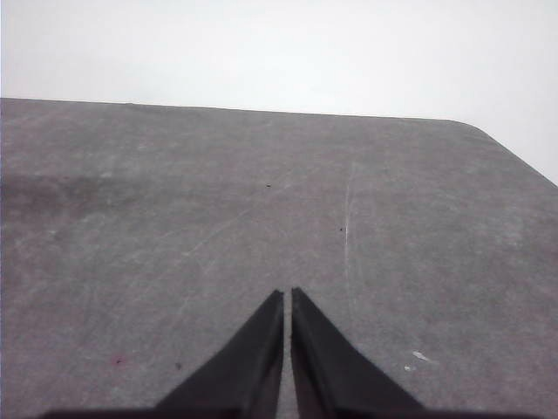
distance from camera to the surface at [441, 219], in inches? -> 16.5 inches
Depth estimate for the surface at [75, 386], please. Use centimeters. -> 22.8 centimeters
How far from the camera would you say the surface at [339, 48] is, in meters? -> 0.653 meters
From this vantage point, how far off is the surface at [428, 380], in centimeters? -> 24.8 centimeters
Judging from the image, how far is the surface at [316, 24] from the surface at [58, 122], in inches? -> 16.6 inches
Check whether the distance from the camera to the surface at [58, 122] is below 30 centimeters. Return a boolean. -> False
